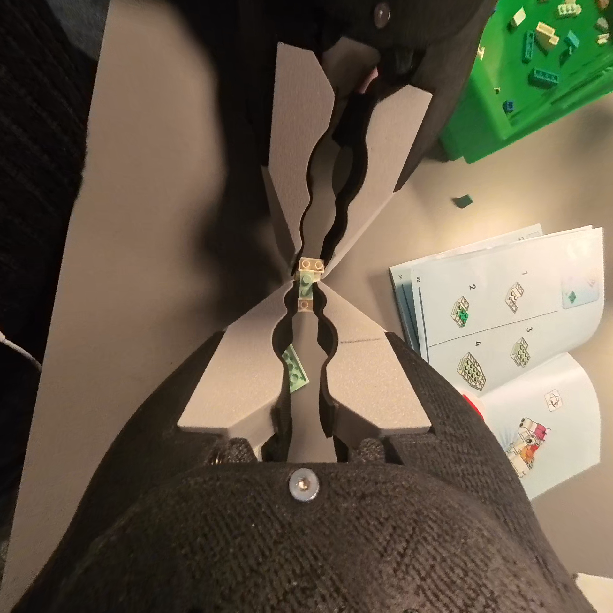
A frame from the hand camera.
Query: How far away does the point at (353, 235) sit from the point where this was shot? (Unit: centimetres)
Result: 14.2 centimetres
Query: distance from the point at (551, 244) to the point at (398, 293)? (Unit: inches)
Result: 5.1 inches
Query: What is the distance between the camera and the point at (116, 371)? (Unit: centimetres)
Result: 14.8 centimetres
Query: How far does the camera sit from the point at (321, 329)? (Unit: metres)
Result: 0.107 metres
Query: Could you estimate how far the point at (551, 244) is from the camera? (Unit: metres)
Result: 0.204 metres
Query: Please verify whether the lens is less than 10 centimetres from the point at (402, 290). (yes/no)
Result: no
